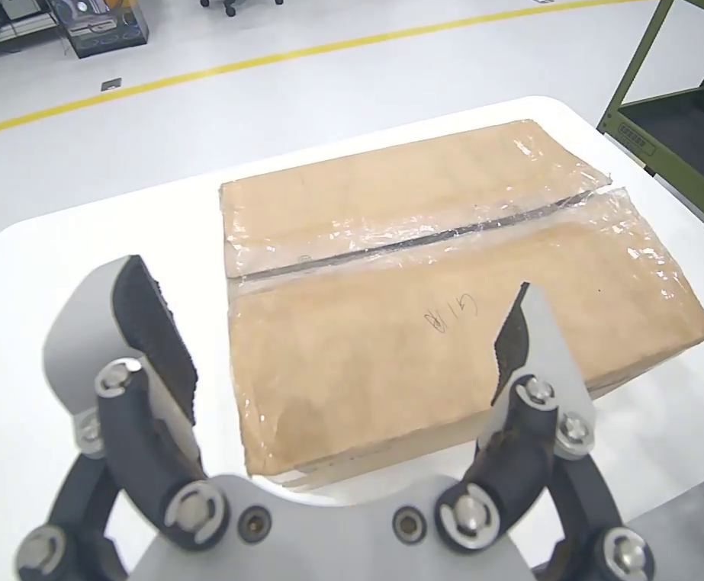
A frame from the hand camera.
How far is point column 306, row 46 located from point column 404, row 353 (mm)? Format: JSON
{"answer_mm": 2374}

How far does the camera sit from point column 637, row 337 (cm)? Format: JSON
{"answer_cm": 23.1}

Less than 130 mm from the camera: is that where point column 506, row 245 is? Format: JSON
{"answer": false}

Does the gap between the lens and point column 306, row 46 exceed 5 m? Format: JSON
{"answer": false}

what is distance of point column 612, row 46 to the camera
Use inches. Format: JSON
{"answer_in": 78.3}

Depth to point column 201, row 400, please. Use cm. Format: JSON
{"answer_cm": 38.3}

